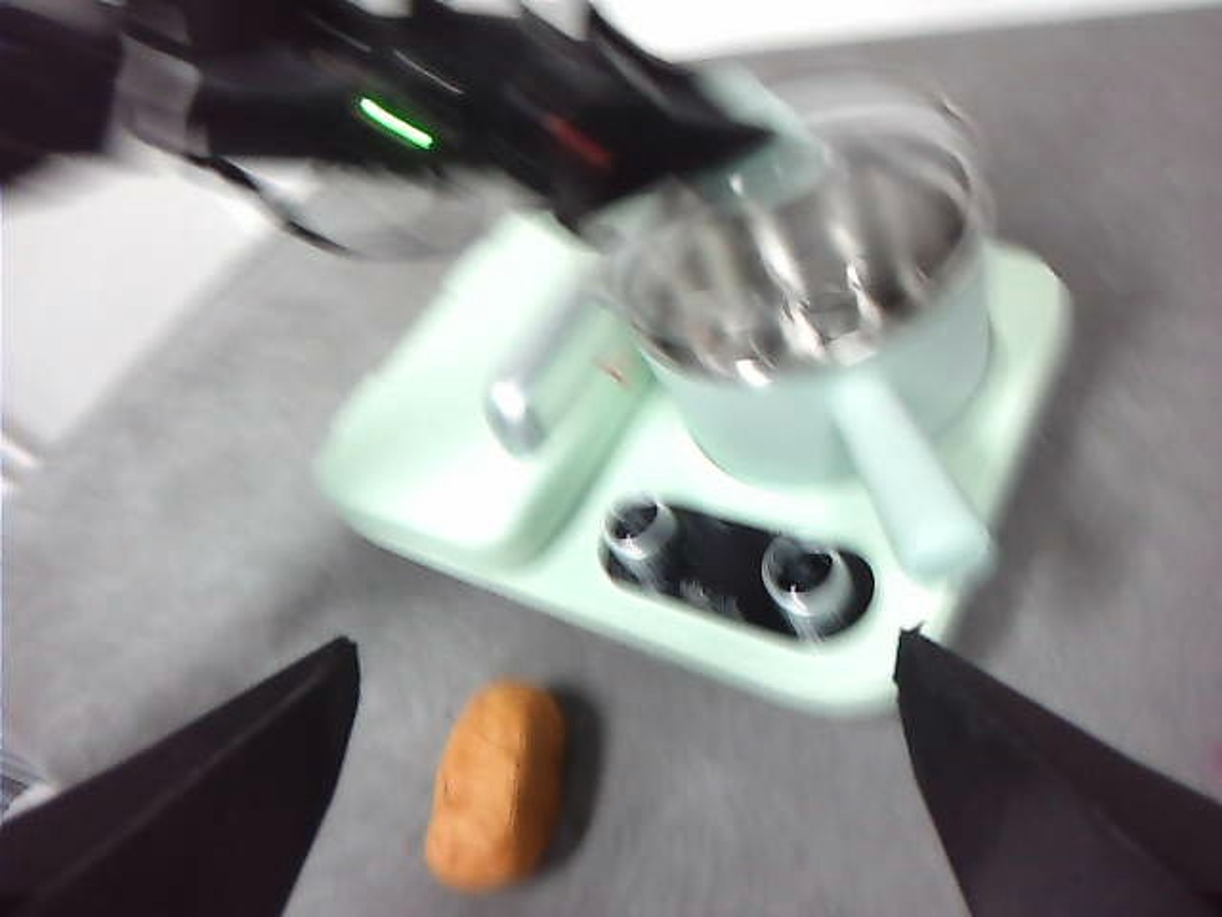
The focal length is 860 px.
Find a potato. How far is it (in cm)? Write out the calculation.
Pixel: (499, 772)
Edges: (438, 777), (560, 798)
Apparent size = √((560 − 438)² + (798 − 777)²) = 124 px
Real size ≈ 5.8 cm
Depth = focal length × real size ÷ apparent size = 860 × 5.8 ÷ 124 = 40.2 cm
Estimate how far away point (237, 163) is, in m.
0.286
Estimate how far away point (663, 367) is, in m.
0.368
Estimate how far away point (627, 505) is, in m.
0.404
